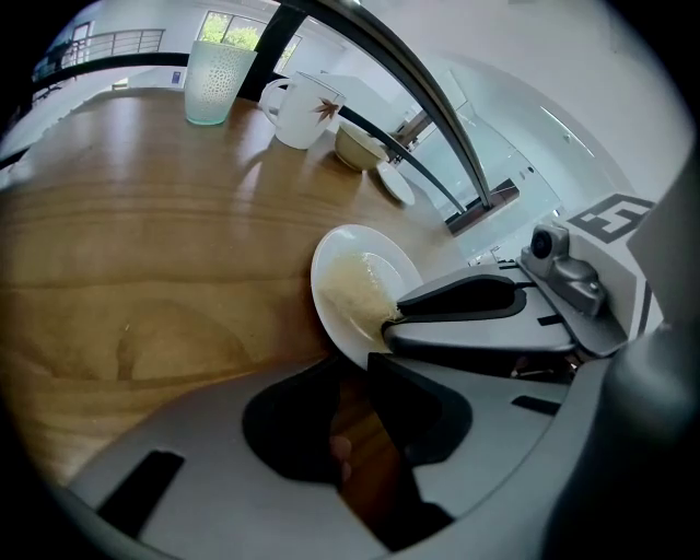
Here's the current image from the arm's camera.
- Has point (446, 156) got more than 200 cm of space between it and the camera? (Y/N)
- Y
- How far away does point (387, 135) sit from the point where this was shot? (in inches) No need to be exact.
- 17 in
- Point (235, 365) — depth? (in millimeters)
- 71 mm
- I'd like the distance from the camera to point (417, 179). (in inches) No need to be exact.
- 121 in
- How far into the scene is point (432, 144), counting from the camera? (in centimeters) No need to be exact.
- 280 cm
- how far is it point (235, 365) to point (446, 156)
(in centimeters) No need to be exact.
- 425 cm
